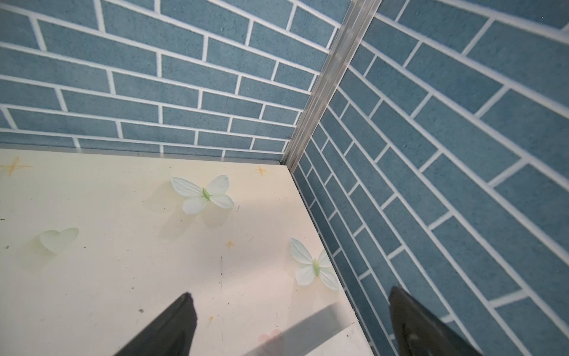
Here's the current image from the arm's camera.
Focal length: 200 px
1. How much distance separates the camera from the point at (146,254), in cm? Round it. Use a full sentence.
In this image, the depth of the point at (146,254) is roughly 28 cm.
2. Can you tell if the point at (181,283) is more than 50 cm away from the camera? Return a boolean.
False
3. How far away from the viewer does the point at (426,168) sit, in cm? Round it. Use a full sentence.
The z-distance from the camera to the point at (426,168) is 28 cm.
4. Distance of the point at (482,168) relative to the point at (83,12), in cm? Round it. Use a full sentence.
The point at (482,168) lies at a distance from the point at (83,12) of about 51 cm.
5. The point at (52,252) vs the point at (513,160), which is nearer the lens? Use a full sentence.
Comparing the point at (52,252) and the point at (513,160), the smaller distance from the camera belongs to the point at (513,160).
